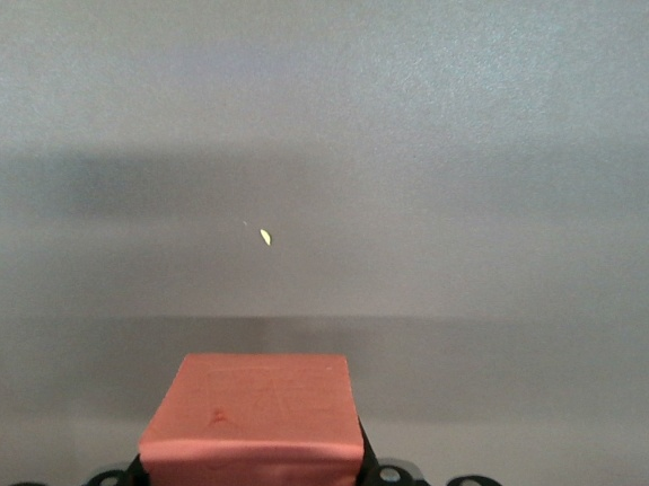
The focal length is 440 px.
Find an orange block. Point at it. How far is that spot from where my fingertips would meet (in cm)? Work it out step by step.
Where the fingertips would meet: pixel (261, 431), depth ≈ 16.4 cm
Orange block: pixel (251, 444), depth ≈ 11.6 cm
Forward = object depth − fingertip depth = 11.6 − 16.4 = -4.8 cm
Right of the fingertips ≈ 0.0 cm
Down from the fingertips ≈ -1.4 cm
Distance = √(forward² + right² + down²) = √((-4.8)² + 0.0² + (-1.4)²) = 5.0 cm
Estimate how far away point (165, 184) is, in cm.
20.7
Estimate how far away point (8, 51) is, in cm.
19.1
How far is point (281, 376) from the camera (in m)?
0.15
